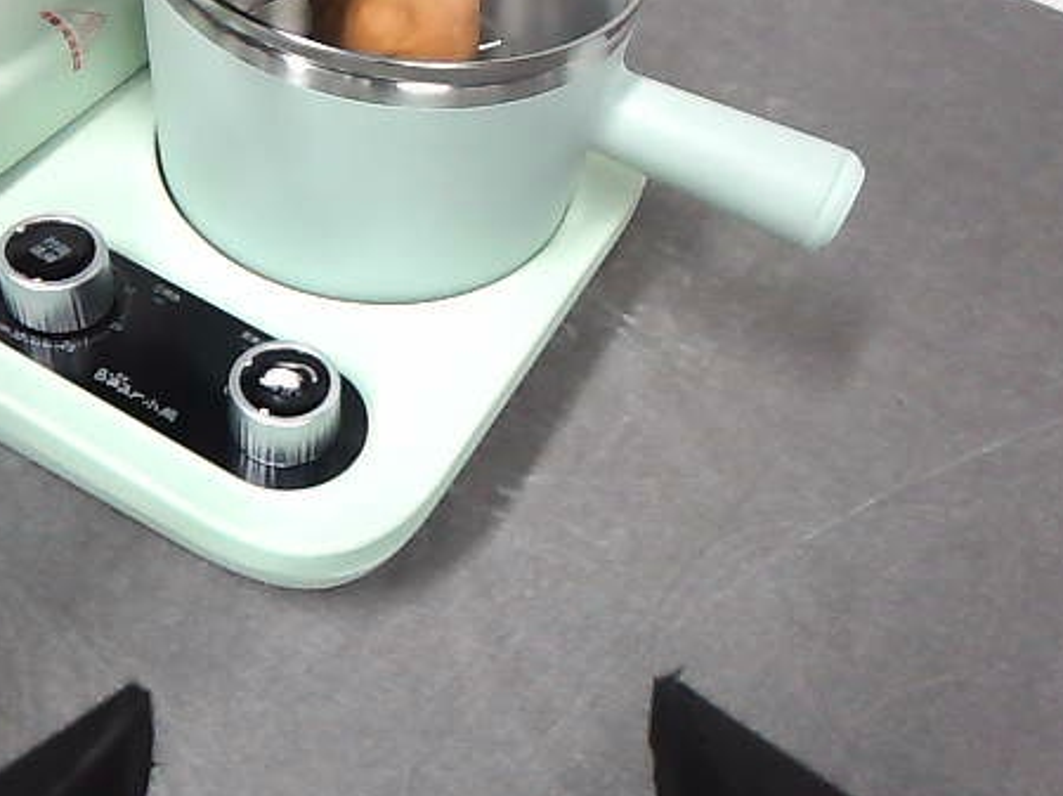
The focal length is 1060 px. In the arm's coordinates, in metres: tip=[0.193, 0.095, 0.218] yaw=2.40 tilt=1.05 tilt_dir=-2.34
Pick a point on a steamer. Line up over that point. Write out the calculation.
Steamer: pixel (379, 168)
Where the gripper would land: below the image
Error right in the image ≈ -0.002 m
Error up in the image ≈ 0.207 m
Image right, in the arm's axes = (cos(yaw), sin(yaw)) = (cos(2.40), sin(2.40)) = (-0.737, 0.675)
Image up, in the arm's axes = (-sin(yaw), cos(yaw)) = (-0.675, -0.737)
Move = error right × image right + error up × image up = -0.002 × (-0.737, 0.675) + 0.207 × (-0.675, -0.737) = (-0.138, -0.154) m
Target = tip + move = (0.193, 0.095) + (-0.138, -0.154) = (0.055, -0.059) m
Length of the move = √((-0.138)² + (-0.154)²) = 0.207 m
Lined up already (within 0.02 m)? 0.207 ≥ 0.02, so no
